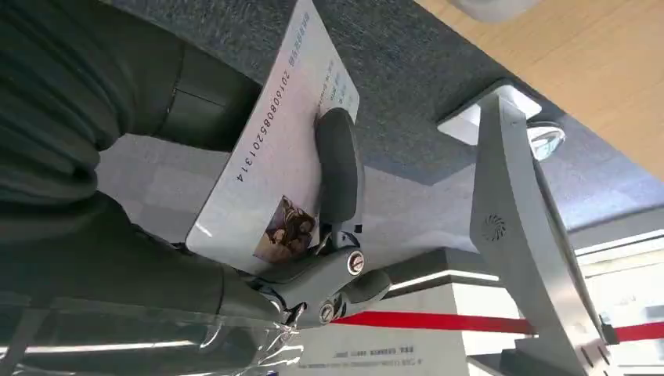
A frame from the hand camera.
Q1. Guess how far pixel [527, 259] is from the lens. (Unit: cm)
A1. It's roughly 108.6cm from the lens.

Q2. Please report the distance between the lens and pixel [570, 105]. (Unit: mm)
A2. Pixel [570, 105] sits about 234mm away.

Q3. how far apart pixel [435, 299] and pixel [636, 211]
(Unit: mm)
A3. About 1838mm, straight-line.

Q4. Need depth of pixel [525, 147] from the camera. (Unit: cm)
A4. I'd say 134.6cm.

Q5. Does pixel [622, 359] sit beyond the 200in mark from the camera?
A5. No

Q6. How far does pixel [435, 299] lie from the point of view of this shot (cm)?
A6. Around 326.7cm.

